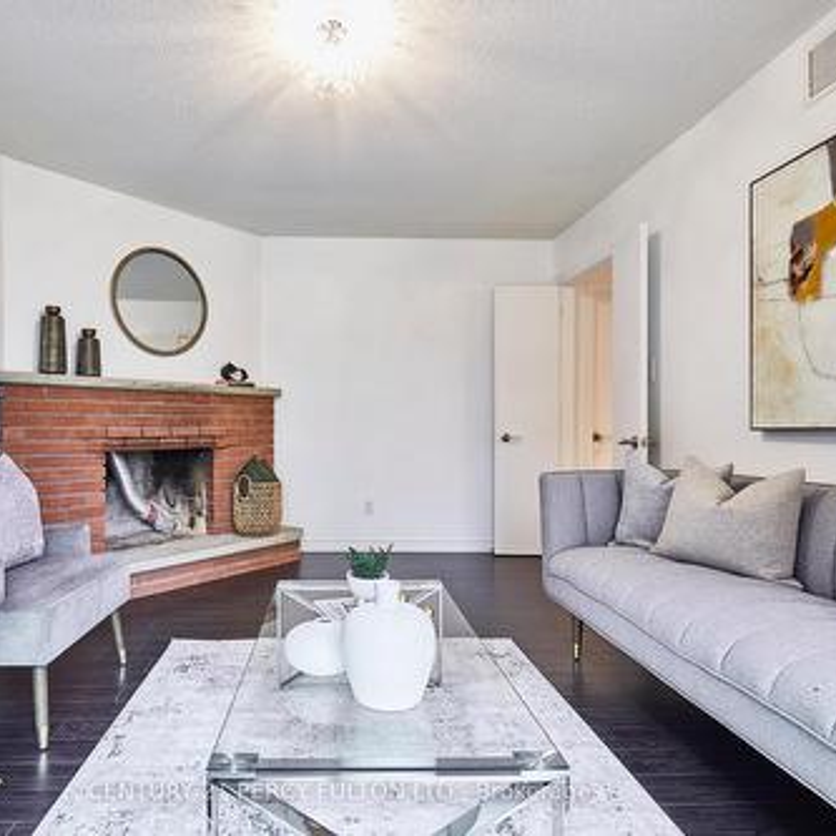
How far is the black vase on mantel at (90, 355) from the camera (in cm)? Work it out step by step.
Opposite edges: (88, 327), (88, 377)
Actual size ≈ 28.7 cm
Size in the image = 377 − 327 = 50 px
Focal length ≈ 680 px
Distance from the camera = focal length × actual size ÷ size in the image = 680 × 28.7 ÷ 50 = 390.3 cm
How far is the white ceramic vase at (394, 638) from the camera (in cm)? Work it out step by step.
Opposite edges: (388, 579), (388, 711)
Actual size ≈ 29.0 cm
Size in the image = 711 − 579 = 132 px
Distance from the camera = focal length × actual size ÷ size in the image = 680 × 29.0 ÷ 132 = 149.4 cm
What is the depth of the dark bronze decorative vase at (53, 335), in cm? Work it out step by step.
Opposite edges: (52, 305), (52, 374)
Actual size ≈ 39.1 cm
Size in the image = 374 − 305 = 69 px
Distance from the camera = focal length × actual size ÷ size in the image = 680 × 39.1 ÷ 69 = 385.3 cm
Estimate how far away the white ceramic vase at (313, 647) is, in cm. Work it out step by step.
Opposite edges: (282, 647), (341, 647)
Actual size ≈ 14.2 cm
Size in the image = 341 − 282 = 59 px
Distance from the camera = focal length × actual size ÷ size in the image = 680 × 14.2 ÷ 59 = 163.7 cm
